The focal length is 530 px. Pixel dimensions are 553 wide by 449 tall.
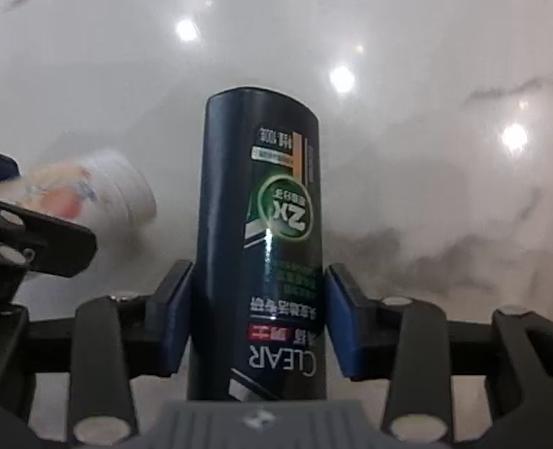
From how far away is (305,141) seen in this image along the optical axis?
152 millimetres

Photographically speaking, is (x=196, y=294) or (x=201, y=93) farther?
(x=201, y=93)

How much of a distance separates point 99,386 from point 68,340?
22mm

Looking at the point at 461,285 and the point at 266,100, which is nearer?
the point at 266,100

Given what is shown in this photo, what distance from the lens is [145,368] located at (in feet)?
0.319

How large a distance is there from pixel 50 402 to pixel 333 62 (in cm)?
20.1

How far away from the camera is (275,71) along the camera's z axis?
257 mm

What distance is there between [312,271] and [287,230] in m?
0.012

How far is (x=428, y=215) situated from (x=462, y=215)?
0.048ft

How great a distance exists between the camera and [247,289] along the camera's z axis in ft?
0.426

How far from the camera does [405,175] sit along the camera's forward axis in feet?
0.744

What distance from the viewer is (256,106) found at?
0.484ft

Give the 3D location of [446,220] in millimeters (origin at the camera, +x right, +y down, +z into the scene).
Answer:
(70, -1, 216)

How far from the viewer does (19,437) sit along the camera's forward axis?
55 mm

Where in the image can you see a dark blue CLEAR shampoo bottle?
(262, 233)

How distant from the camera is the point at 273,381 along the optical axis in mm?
124

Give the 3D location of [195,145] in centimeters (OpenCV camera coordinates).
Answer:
(-3.7, -3.6, 24.2)

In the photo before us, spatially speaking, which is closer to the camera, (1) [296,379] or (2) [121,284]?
(1) [296,379]
